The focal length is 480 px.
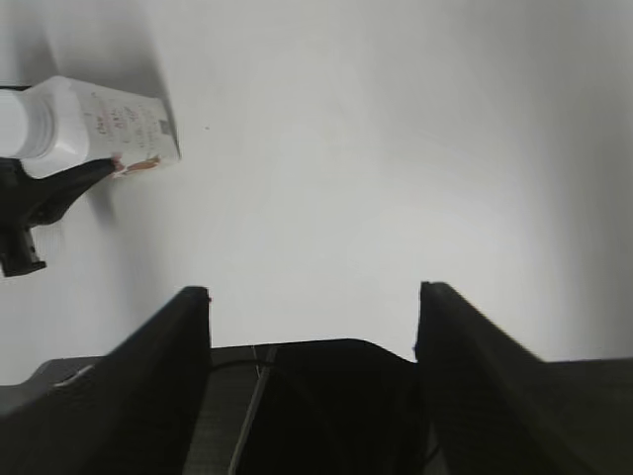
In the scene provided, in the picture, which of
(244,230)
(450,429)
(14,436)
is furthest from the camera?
(244,230)

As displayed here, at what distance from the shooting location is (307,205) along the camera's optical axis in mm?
361

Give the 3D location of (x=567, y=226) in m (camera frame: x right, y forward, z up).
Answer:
(0.156, 0.308, -0.004)

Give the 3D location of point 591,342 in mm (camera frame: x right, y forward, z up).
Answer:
(176, 315, -79)

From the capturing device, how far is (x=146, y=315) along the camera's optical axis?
0.42m

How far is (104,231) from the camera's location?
0.42 m

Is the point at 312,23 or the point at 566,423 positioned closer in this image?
the point at 566,423

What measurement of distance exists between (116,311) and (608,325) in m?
0.39

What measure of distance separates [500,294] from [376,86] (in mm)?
163

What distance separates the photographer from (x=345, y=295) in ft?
1.19

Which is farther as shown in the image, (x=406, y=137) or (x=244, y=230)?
(x=244, y=230)

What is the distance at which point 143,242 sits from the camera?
413 millimetres

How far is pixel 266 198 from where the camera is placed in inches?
14.57

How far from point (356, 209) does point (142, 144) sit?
15.9cm

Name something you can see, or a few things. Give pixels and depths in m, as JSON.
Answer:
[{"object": "bottle", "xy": [94, 123], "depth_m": 0.307}]

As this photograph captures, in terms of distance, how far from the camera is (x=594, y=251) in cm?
30.5

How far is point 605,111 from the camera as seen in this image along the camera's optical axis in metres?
0.29

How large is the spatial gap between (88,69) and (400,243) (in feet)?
0.95
